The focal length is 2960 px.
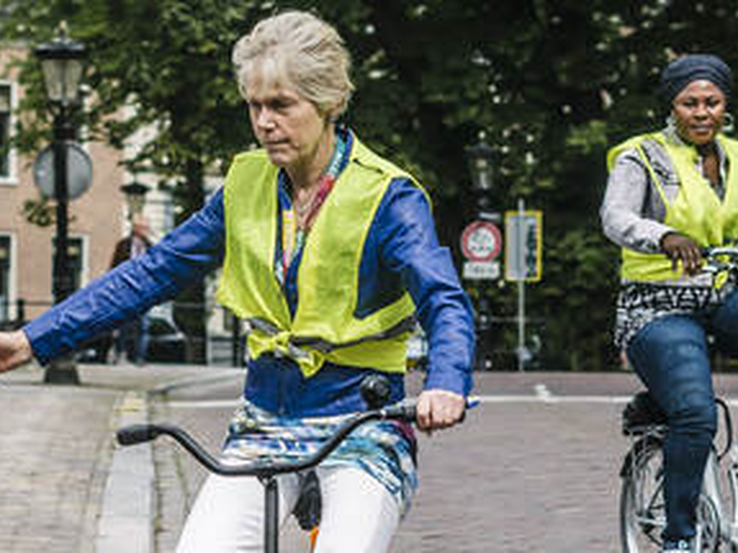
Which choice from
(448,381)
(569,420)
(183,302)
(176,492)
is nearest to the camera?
(448,381)

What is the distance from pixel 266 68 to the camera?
4226 millimetres

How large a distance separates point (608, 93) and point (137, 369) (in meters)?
6.82

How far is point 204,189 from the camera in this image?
32077 millimetres

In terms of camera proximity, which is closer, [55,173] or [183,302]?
[55,173]

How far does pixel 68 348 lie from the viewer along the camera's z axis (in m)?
4.24

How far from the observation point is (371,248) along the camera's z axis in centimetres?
431

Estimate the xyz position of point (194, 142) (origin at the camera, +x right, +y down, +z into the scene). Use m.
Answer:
(-1.78, -1.36, 30.12)

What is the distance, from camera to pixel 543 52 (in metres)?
31.2

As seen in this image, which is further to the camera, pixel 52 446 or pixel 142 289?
pixel 52 446

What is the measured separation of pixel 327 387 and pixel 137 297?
0.31m

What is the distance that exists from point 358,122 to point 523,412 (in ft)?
43.3

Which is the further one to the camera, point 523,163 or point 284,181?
point 523,163

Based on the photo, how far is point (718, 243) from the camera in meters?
6.74

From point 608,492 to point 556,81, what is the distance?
68.3 feet

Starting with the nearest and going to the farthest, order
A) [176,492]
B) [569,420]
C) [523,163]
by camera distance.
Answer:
1. [176,492]
2. [569,420]
3. [523,163]

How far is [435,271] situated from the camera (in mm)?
4245

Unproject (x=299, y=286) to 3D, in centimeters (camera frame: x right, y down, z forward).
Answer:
(-10, 2, 432)

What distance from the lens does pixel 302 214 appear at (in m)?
4.33

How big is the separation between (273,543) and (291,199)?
0.58 metres

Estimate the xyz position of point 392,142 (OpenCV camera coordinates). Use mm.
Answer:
(228, -1345, 29890)

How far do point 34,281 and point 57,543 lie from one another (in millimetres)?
44951

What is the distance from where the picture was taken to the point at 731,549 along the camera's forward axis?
6.30 meters
